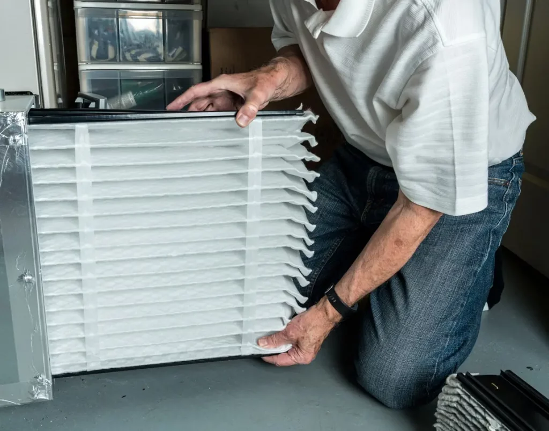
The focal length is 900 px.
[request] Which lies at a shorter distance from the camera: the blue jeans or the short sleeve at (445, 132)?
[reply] The short sleeve
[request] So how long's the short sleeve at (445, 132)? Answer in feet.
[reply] 0.9 ft
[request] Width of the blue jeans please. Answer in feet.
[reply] 1.3 ft
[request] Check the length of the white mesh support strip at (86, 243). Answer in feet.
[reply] 1.4 ft
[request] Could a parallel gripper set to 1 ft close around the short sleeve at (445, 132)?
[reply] Yep
